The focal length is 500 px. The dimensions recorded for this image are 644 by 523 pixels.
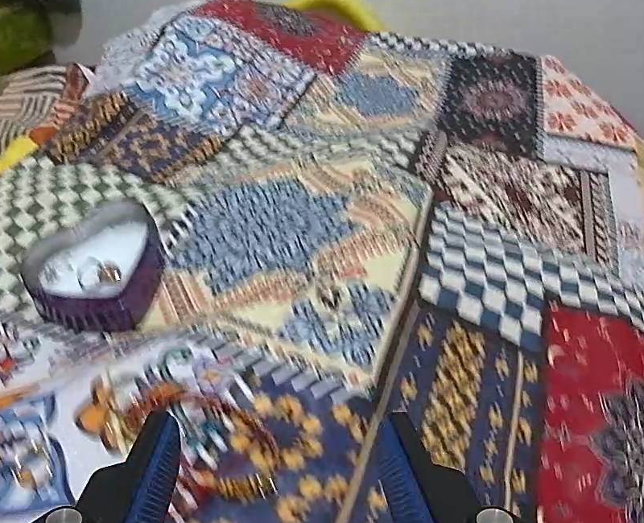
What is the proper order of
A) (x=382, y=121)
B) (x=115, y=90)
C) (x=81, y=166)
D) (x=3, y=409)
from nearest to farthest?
(x=3, y=409), (x=81, y=166), (x=115, y=90), (x=382, y=121)

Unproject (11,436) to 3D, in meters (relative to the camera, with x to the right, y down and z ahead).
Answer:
(-0.146, 0.081, 0.191)

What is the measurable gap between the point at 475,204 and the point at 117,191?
31.6 cm

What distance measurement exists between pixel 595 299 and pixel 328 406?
21.0 centimetres

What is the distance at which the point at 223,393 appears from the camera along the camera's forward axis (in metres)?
0.222

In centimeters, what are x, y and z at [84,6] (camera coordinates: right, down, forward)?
(-79.2, -91.4, 142.7)

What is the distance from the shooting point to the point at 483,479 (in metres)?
0.205

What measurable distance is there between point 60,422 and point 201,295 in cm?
12.7

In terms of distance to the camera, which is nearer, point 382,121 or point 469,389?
point 469,389

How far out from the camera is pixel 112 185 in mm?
418

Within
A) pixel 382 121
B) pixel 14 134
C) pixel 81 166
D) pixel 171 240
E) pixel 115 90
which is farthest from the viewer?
pixel 14 134

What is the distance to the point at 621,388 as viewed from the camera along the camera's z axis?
0.251 meters

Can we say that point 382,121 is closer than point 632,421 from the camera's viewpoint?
No

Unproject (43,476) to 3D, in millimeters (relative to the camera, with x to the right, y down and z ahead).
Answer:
(-121, 93, 178)

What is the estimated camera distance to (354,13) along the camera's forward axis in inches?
50.84

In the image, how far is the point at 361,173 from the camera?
1.301 ft

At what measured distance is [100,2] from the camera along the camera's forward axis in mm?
1410

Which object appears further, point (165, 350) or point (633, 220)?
point (633, 220)

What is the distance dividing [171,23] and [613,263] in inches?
24.14

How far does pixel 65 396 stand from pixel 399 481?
0.185 meters

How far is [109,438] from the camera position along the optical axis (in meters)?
0.198

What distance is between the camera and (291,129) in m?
0.558

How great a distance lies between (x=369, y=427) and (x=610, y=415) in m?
0.143
